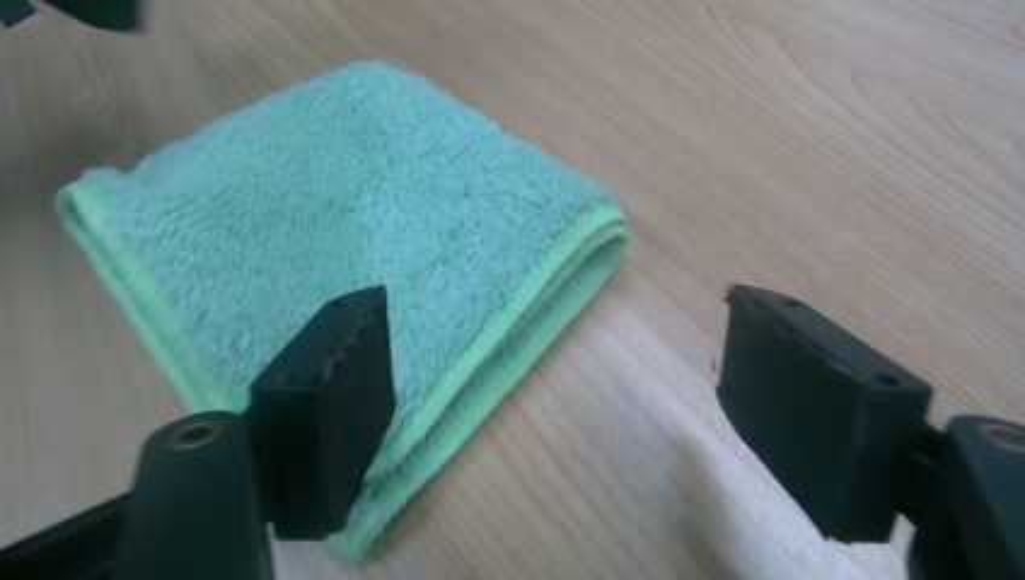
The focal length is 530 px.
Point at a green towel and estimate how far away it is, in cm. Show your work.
Pixel: (354, 187)
Edges: (186, 400), (468, 108)
Size in pixels = √((468 - 186)² + (400 - 108)²) = 406 px
Actual size ≈ 12.2 cm
Distance from the camera = focal length × actual size / size in pixels = 530 × 12.2 / 406 = 15.9 cm
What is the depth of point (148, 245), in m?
0.150
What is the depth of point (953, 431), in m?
0.063
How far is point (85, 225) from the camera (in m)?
0.153
